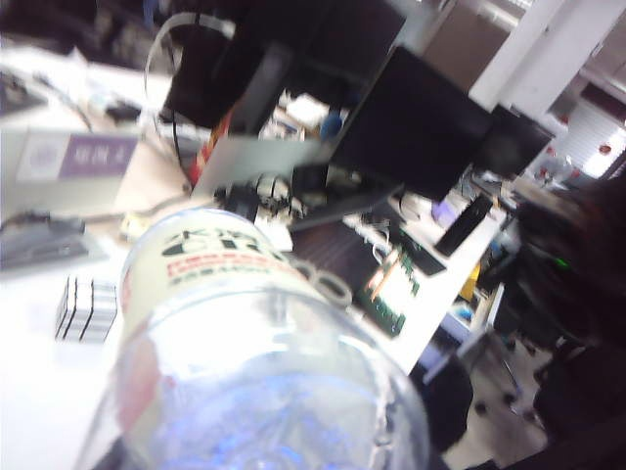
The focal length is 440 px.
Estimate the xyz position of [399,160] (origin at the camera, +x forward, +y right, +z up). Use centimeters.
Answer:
(146.7, 25.8, 25.2)

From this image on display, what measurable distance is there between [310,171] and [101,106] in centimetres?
59.1

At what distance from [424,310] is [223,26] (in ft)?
2.697

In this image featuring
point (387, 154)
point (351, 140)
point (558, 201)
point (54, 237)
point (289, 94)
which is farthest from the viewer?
point (387, 154)

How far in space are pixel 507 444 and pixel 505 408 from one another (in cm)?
29.9

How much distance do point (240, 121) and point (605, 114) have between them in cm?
636.7

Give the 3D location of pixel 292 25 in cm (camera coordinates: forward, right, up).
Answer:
(105.9, -6.8, 49.9)

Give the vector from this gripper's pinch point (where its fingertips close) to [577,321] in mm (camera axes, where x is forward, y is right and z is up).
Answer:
(280, 224, -34)

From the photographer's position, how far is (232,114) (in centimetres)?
107.6

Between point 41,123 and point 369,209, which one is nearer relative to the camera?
point 41,123

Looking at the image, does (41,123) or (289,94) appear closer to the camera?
(41,123)

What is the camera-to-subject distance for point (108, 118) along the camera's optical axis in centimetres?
105.8

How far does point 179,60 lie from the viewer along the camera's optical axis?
1020mm

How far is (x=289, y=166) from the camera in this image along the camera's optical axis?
1272mm

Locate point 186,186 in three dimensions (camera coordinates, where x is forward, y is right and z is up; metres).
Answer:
(1.024, -0.311, 0.115)

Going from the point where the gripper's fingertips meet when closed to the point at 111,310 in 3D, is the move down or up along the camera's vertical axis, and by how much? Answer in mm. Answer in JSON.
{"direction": "down", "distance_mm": 56}

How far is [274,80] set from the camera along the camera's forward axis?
3.617ft

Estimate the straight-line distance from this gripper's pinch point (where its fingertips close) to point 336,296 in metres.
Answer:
0.807

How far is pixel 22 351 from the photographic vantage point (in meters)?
0.520

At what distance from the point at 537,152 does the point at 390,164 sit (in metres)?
1.637

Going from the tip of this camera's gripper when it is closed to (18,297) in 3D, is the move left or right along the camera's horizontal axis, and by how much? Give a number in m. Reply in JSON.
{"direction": "left", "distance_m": 0.381}

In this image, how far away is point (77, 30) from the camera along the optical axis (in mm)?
1737

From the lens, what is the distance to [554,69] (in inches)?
142.49

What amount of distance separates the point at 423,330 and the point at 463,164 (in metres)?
0.875

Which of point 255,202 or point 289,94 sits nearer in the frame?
point 255,202

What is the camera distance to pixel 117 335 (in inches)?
23.84

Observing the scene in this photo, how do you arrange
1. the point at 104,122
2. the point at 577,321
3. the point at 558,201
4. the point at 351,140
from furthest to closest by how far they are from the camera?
the point at 351,140 → the point at 104,122 → the point at 577,321 → the point at 558,201
